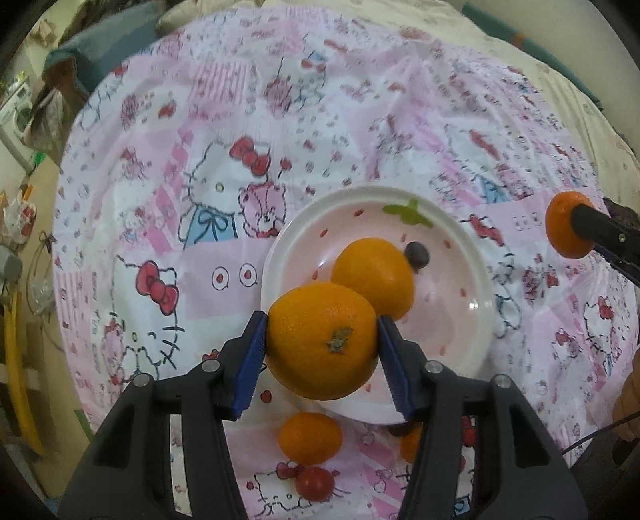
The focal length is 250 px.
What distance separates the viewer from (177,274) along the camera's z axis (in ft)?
0.582

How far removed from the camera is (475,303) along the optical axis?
189 mm

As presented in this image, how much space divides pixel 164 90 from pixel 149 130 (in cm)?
7.5

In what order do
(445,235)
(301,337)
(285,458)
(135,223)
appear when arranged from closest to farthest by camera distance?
(301,337)
(285,458)
(135,223)
(445,235)

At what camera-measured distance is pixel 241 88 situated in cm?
28.2

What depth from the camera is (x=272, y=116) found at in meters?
0.269

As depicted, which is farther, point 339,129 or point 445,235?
point 339,129

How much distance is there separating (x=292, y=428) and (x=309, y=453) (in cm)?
2.1

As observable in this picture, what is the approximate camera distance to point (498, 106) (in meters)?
0.312

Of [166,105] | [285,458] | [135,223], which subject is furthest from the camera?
[166,105]

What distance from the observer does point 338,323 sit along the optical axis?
10.3 cm

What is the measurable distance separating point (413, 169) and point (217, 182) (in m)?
0.206

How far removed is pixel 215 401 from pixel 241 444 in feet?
0.404

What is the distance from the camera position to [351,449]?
14.9 centimetres

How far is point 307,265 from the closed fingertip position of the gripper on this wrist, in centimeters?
7.4

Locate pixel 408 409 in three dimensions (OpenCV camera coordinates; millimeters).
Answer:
(26, 46, 61)

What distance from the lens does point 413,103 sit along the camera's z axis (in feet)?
0.978

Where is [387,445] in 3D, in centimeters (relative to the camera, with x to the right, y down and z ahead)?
(5.3, 15.2, 15.0)

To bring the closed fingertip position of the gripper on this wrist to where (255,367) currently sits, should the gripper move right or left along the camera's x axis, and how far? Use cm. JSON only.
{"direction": "left", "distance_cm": 2.6}

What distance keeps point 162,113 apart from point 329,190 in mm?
250

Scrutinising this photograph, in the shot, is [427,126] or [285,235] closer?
[285,235]

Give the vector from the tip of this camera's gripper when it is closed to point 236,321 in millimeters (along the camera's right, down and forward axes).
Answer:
(-63, 13, 40)

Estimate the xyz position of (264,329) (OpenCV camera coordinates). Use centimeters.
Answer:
(-2.6, 3.2, 10.6)

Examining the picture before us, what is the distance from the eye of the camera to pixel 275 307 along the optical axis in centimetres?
11.4

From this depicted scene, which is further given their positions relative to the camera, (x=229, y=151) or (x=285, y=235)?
(x=229, y=151)

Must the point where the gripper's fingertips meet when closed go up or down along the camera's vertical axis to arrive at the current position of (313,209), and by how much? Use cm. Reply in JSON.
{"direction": "up", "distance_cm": 7.4}

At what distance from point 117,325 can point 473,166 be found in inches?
16.48
